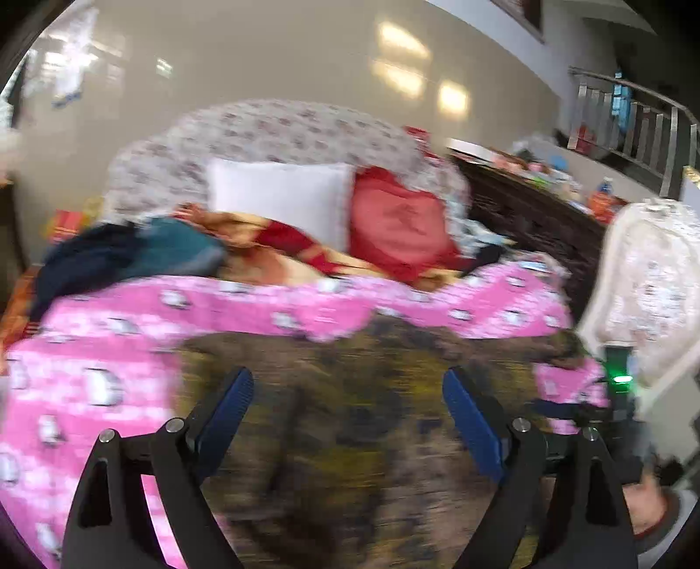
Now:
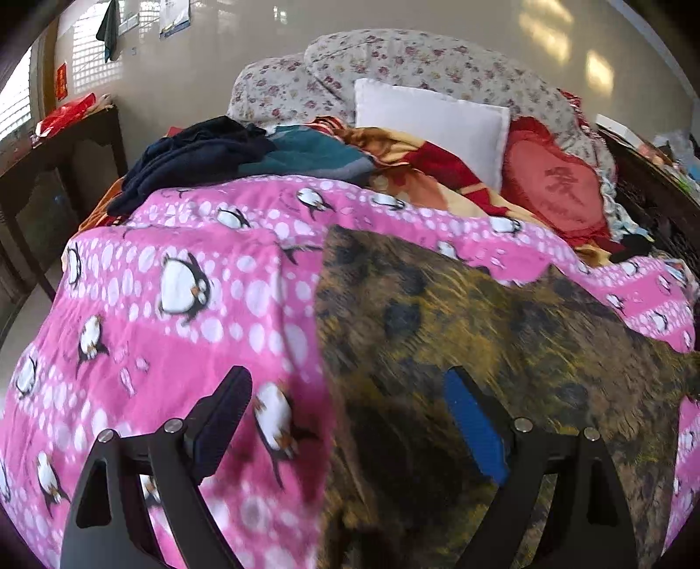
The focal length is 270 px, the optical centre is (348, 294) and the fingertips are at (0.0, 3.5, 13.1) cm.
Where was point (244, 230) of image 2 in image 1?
[131, 336]
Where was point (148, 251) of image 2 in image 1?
[70, 362]
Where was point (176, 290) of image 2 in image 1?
[99, 390]
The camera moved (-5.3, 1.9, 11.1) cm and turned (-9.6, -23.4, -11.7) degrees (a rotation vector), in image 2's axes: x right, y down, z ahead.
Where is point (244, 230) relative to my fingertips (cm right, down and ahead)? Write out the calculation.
In image 1: (131, 336)
Lens distortion: too large to triangulate
Depth: about 23.7 cm
Right of the camera: about -9.8 cm
Down from the camera: about -6.0 cm
Offset = (right, down, depth) - fingertips = (-9.8, -6.0, 23.7) - (0.0, 3.5, 13.1) = (-9.8, -9.5, 10.6) cm
Between the fingers? no
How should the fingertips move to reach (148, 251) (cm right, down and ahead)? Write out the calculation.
In image 1: (70, 362)
Lens distortion: too large to triangulate
Depth: about 17.3 cm
Right of the camera: about -16.3 cm
Down from the camera: about -3.4 cm
Offset = (right, down, depth) - fingertips = (-16.3, -3.4, 17.3) - (0.0, 3.5, 13.1) = (-16.3, -6.9, 4.2) cm
Between the fingers? no
